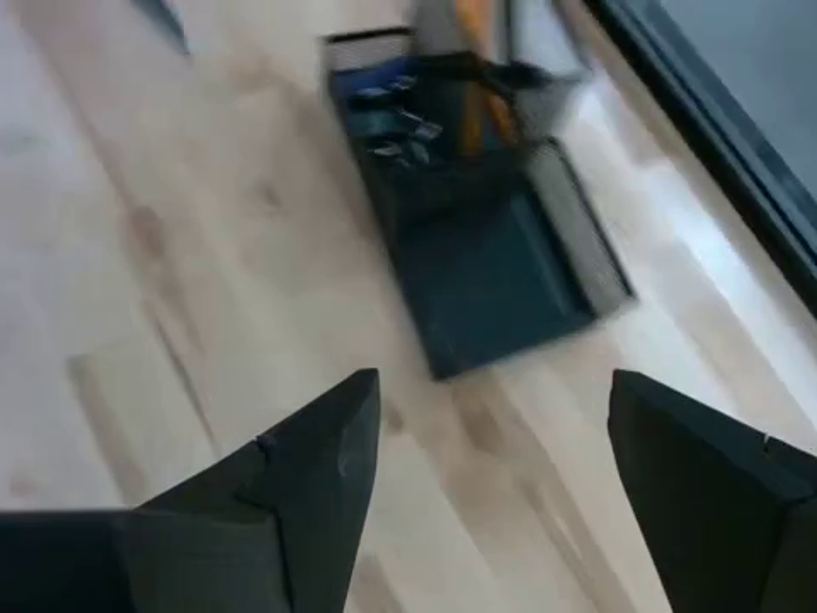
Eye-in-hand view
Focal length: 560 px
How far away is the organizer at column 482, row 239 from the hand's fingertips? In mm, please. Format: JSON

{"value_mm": 231}

